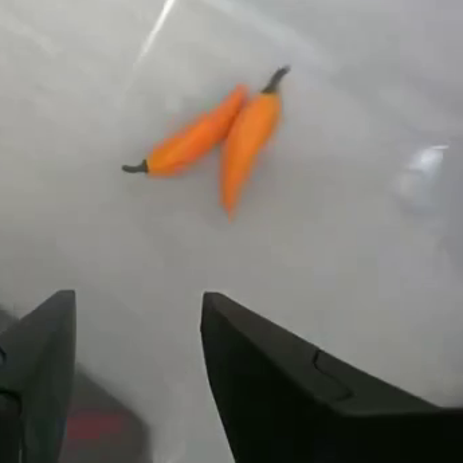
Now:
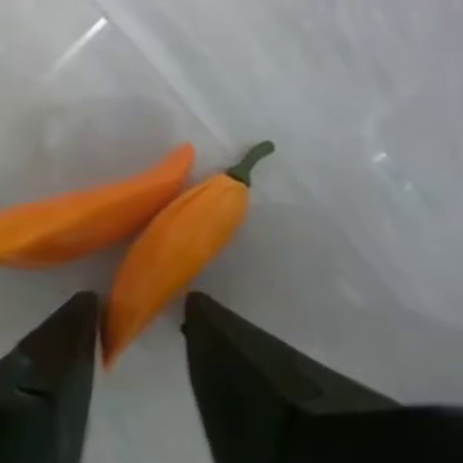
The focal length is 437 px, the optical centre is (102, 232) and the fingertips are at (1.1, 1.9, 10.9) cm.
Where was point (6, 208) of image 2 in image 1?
[155, 145]
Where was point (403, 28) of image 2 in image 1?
out of view
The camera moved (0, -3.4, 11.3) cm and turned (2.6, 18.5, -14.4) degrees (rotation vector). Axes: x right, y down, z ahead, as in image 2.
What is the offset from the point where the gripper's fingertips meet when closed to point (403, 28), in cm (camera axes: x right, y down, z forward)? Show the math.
Match in image 1: out of view, so can't triangulate
Depth by eye ~ 9.3 cm
Right of the camera = (x - centre x) * depth / focal length = (403 - 102) * 9.3 / 437 = 6.4 cm
Down from the camera = (y - centre y) * depth / focal length = (28 - 232) * 9.3 / 437 = -4.3 cm
Offset = (right, down, depth) - fingertips = (6.4, -4.3, 9.3) - (1.1, 1.9, 10.9) = (5.3, -6.2, -1.6) cm
Between the fingers? no
